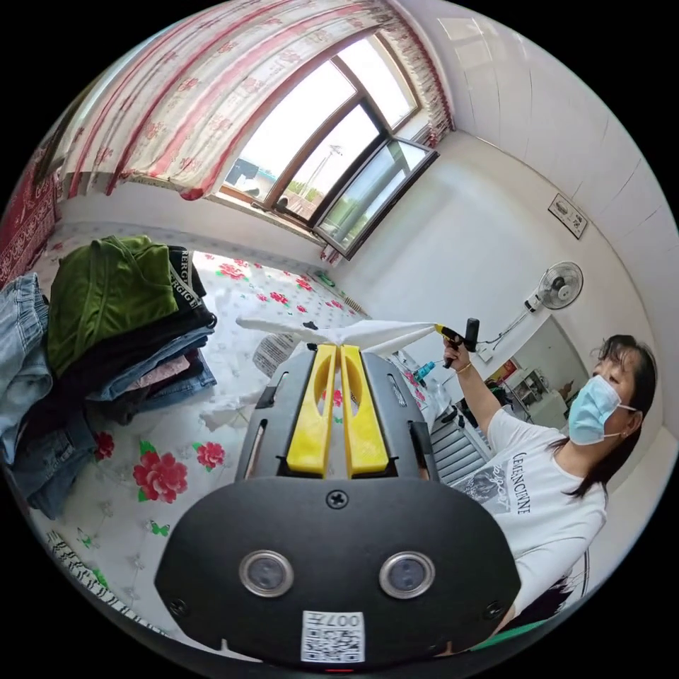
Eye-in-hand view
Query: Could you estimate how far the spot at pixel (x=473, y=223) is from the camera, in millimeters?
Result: Close to 1463 millimeters.
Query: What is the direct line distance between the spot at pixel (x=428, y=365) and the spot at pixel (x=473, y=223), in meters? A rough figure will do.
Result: Somewhere around 1.46 meters.
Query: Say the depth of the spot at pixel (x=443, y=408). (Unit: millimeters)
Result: Maybe 1680 millimeters.
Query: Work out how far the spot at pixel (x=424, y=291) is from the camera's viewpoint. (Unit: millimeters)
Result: The depth is 1818 millimeters.
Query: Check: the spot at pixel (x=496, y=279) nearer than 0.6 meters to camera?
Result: no
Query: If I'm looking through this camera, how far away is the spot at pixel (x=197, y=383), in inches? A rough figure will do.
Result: Roughly 21 inches.
